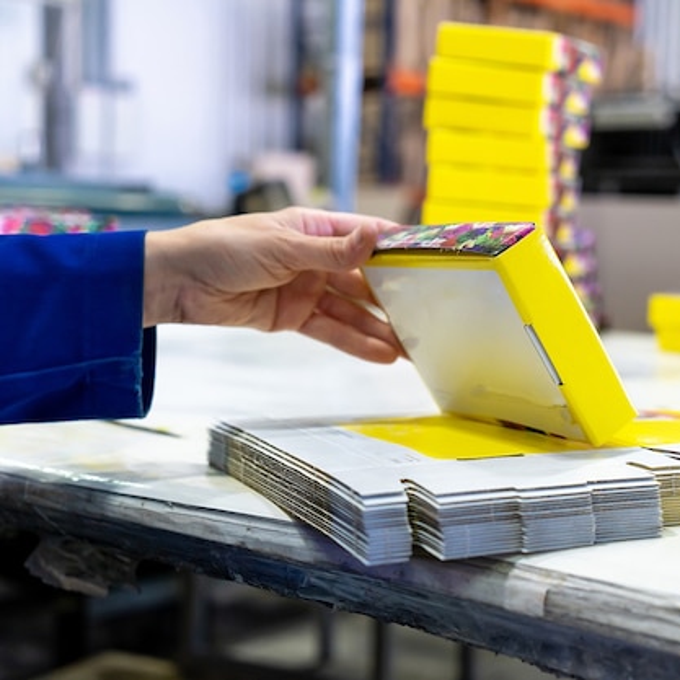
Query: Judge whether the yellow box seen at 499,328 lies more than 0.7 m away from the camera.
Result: Yes.
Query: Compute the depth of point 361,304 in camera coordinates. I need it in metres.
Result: 1.6
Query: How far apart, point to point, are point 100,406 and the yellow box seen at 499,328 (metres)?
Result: 0.3
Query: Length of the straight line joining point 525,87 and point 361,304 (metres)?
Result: 0.8
